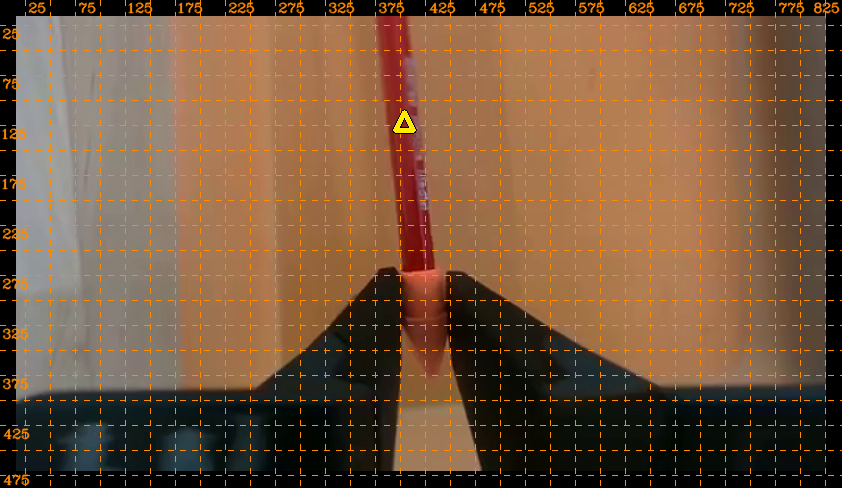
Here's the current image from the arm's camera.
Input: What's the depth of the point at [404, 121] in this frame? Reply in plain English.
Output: The estimated depth of the point at [404, 121] from the camera is 109mm.
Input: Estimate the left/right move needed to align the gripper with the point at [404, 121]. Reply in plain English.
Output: The lateral shift required before the jaws line up with the point at [404, 121] is 4mm left.
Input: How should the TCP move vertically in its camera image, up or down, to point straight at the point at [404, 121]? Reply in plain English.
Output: To point right at the point at [404, 121], the image-frame shift for the gripper is up.
